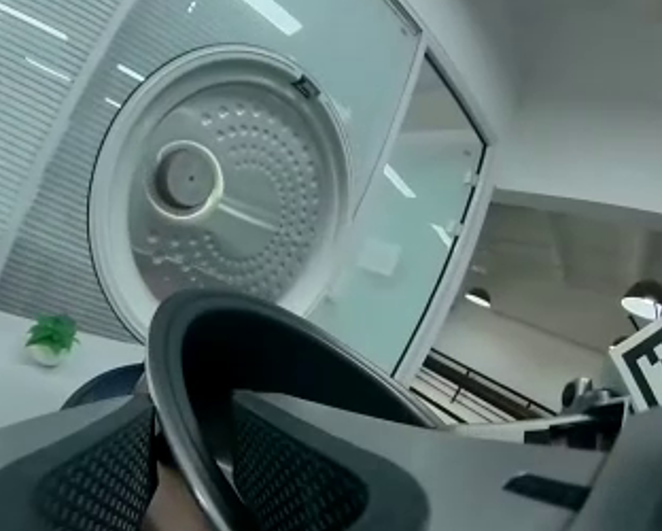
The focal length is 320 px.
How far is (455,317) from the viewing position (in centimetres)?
543.6

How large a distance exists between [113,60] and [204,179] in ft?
2.583

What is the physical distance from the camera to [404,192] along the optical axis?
175.2 cm

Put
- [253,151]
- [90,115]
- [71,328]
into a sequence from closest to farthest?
1. [253,151]
2. [71,328]
3. [90,115]

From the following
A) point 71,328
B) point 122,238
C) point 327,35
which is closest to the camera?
point 122,238

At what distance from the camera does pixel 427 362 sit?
223.2cm

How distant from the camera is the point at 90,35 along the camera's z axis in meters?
0.553

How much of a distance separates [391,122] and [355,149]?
263 millimetres

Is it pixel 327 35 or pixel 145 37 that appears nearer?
pixel 145 37

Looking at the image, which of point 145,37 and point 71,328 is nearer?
point 71,328

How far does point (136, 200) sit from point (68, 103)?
2.461 ft

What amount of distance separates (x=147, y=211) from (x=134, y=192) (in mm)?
17

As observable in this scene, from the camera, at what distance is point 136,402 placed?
8.6cm

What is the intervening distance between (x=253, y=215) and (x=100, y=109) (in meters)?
0.737

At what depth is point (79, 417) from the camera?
2.71 inches

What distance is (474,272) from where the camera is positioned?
504.7 cm

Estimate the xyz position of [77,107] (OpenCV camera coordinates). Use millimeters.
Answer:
(-624, -422, 591)

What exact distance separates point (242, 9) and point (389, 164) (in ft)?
3.250

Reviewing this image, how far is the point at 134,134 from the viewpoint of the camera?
0.532ft

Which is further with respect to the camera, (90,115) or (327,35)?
(327,35)

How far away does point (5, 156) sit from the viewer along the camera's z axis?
488 millimetres

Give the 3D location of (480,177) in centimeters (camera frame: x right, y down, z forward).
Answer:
(97.4, -52.9, 211.1)

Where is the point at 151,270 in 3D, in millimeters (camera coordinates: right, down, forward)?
(-125, 6, 204)
